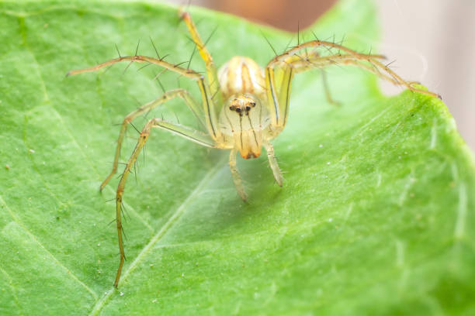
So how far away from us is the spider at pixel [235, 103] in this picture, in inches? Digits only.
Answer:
1.4
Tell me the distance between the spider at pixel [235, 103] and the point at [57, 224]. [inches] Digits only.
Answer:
0.4
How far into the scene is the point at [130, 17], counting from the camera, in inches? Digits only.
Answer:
1.4
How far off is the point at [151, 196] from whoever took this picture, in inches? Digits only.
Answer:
1.3
